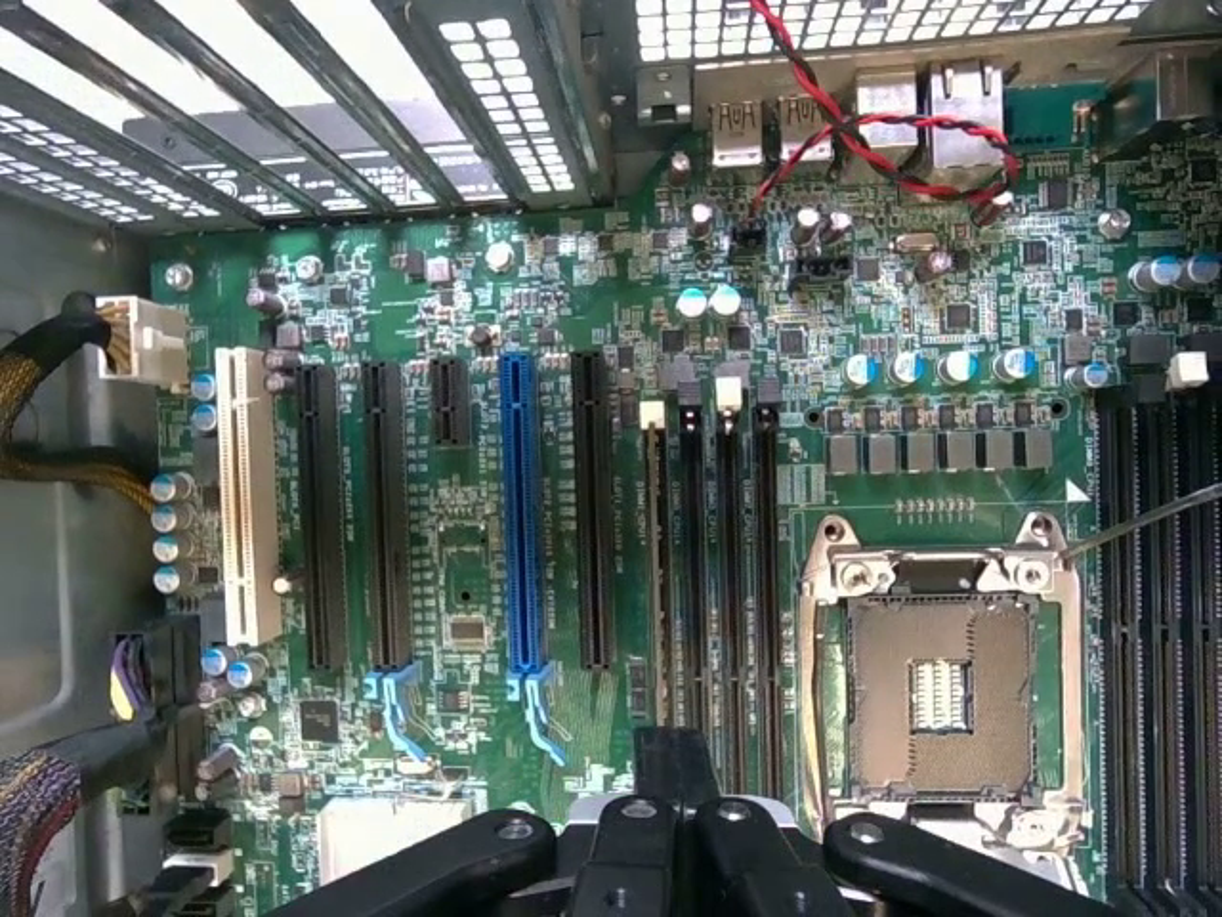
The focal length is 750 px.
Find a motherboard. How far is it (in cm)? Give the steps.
Pixel: (548, 486)
Edges: (159, 511), (1147, 488)
Size in pixels = √((1147 - 159)² + (511 - 488)²) = 988 px
Actual size ≈ 28.3 cm
Depth = focal length · actual size / size in pixels = 750 · 28.3 / 988 = 21.5 cm
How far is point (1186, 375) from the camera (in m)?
0.186
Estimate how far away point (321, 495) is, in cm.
22.0
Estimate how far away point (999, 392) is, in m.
0.209
